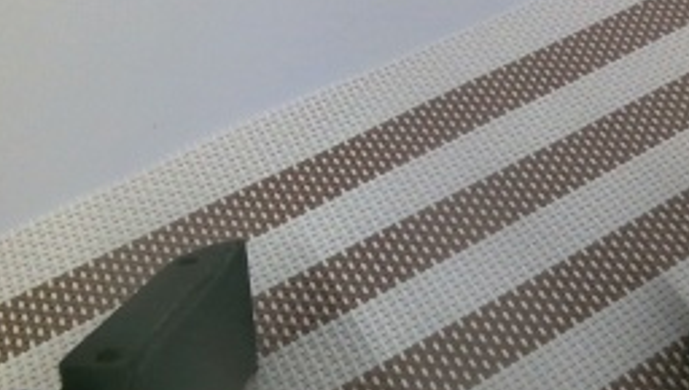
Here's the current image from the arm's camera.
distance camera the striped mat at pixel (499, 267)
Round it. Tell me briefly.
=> The camera is 11 centimeters from the striped mat at pixel (499, 267).
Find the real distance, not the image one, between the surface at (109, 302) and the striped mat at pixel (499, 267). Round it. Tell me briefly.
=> They're about 7 centimeters apart.
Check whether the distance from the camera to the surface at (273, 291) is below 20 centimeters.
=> yes
